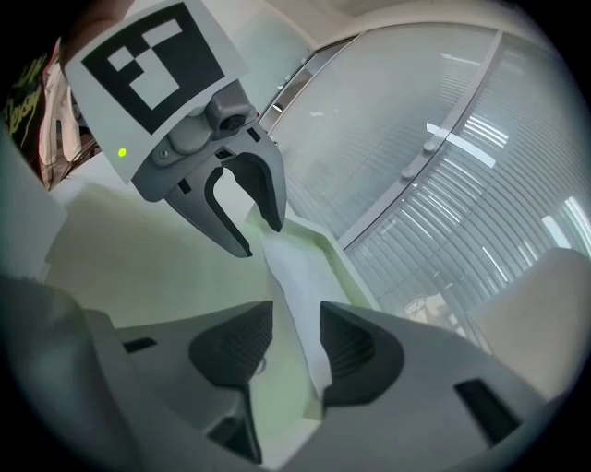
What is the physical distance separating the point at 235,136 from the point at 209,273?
5.88 inches

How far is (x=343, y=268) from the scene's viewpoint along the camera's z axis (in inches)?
10.47

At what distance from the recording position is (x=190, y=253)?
0.498ft

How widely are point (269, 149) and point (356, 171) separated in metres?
0.365

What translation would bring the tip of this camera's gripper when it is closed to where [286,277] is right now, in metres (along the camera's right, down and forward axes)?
(-0.008, 0.015, 0.111)

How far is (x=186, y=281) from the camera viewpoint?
4.99 inches

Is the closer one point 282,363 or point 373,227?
point 282,363

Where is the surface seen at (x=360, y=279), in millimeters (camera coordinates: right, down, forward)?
(127, 89, 253)

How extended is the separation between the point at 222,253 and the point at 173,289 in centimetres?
8.1

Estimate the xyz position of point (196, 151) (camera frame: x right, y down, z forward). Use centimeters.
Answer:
(-6.1, -5.1, 6.7)

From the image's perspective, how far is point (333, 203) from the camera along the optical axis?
430mm

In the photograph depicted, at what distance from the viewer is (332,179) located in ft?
1.472

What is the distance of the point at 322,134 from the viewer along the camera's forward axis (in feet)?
1.707

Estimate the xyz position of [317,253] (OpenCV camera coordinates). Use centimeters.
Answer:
(4.7, 4.3, 30.4)

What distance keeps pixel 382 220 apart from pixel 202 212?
1.145ft

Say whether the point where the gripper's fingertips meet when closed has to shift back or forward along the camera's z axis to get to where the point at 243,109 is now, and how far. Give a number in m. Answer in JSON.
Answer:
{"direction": "back", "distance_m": 0.045}

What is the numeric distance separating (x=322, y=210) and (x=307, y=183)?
0.151 metres

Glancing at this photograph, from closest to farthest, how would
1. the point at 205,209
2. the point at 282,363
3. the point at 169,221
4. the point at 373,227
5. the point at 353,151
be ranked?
1. the point at 205,209
2. the point at 282,363
3. the point at 169,221
4. the point at 373,227
5. the point at 353,151

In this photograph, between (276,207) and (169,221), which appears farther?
(169,221)

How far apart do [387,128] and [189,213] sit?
20.72 inches

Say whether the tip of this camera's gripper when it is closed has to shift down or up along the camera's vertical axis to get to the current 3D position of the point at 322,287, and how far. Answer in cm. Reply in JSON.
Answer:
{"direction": "down", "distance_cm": 4.4}

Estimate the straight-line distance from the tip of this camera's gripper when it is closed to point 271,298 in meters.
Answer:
0.080

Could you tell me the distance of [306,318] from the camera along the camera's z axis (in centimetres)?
17.8

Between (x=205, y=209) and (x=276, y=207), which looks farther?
(x=276, y=207)

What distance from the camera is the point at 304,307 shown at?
192 millimetres

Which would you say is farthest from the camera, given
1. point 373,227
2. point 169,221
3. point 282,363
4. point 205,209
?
point 373,227

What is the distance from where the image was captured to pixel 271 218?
14.3 cm
